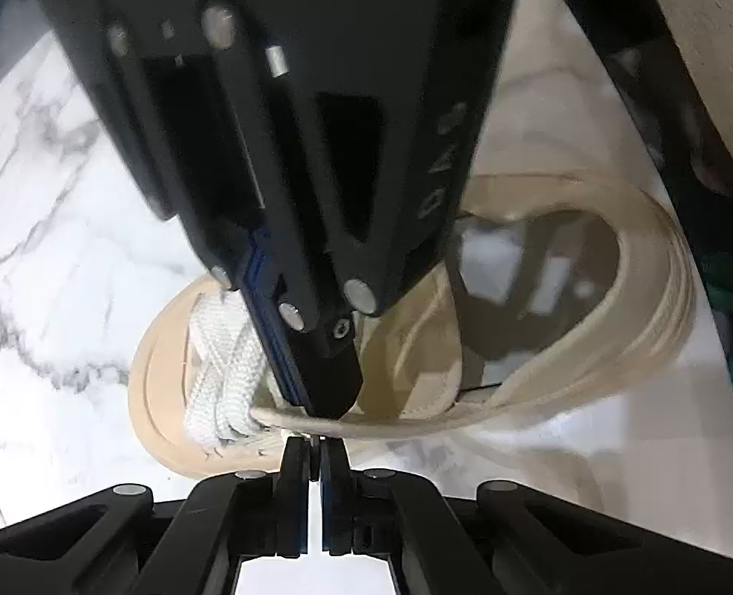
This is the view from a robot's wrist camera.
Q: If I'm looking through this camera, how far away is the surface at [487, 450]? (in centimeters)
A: It's 19.1cm away.
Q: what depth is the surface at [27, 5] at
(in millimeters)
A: About 1488mm.
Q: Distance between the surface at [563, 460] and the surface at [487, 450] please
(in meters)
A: It's about 0.028m.
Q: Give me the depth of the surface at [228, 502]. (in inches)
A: It's 4.0in away.
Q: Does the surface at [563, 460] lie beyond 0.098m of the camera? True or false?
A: true
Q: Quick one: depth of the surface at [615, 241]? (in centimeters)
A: 18.0cm, roughly.
